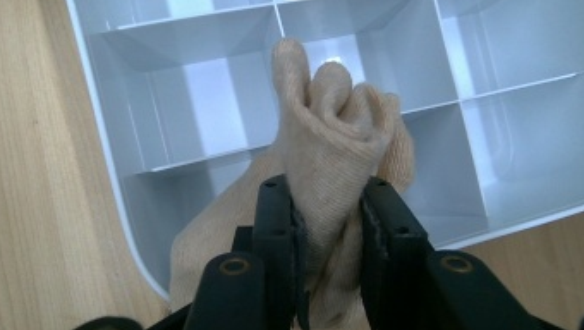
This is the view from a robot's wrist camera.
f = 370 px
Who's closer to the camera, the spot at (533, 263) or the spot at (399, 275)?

the spot at (399, 275)

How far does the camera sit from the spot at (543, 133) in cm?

22.7 cm

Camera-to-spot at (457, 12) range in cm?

24.2 cm

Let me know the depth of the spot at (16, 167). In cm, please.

20.0 cm

